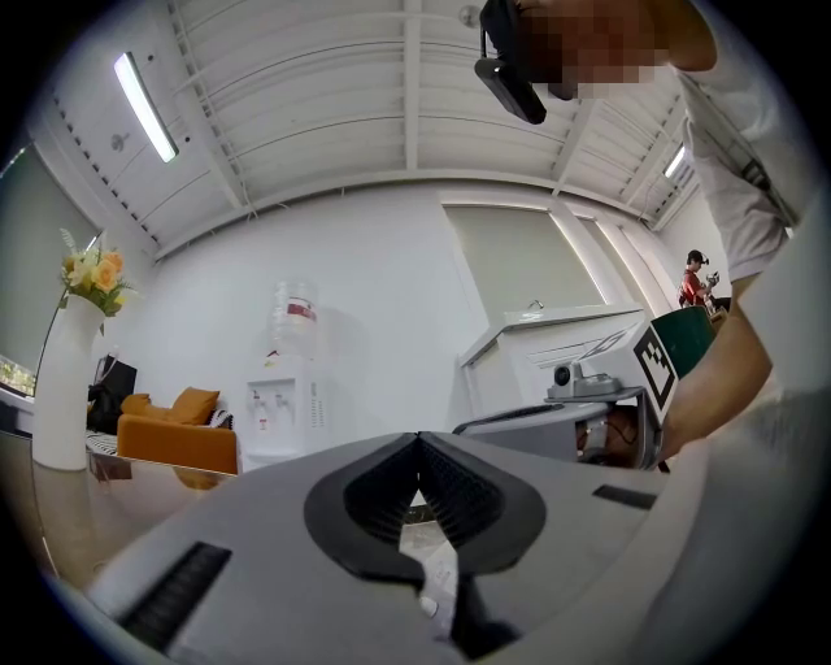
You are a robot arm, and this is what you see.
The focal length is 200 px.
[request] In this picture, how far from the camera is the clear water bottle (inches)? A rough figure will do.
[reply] approximately 35 inches
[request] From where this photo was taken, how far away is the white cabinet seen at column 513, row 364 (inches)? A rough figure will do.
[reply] approximately 23 inches
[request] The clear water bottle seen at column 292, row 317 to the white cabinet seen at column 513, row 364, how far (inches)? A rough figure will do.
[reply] approximately 39 inches
